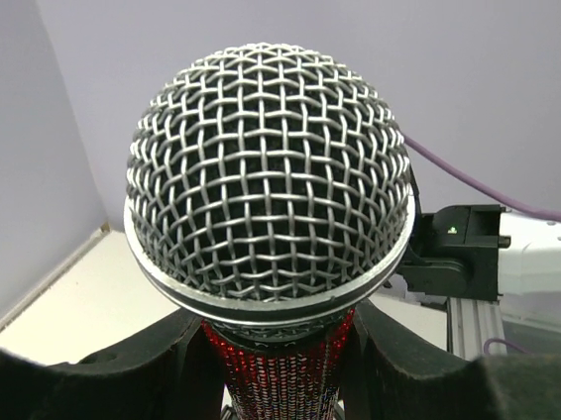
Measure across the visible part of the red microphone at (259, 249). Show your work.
Physical size ≈ 5.0 cm
Endpoints: (125, 198), (372, 293)
Apparent size = √((372 − 125)² + (293 − 198)²) = 265 px
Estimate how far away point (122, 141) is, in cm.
72.3
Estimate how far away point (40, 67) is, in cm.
62.1
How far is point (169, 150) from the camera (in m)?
0.065
